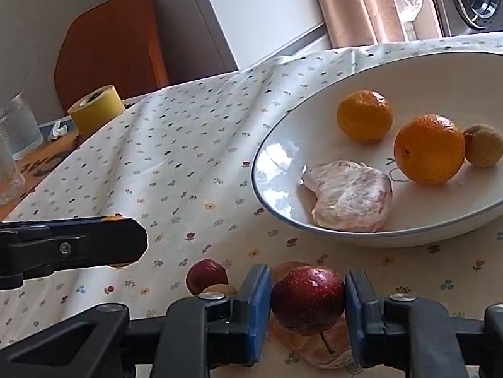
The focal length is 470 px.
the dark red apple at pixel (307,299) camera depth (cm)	12
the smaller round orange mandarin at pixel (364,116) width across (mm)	40
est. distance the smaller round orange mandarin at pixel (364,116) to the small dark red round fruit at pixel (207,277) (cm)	16
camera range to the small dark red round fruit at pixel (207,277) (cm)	26
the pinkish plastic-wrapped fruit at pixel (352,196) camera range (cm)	25
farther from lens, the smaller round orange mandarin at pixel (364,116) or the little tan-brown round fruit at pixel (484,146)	smaller round orange mandarin
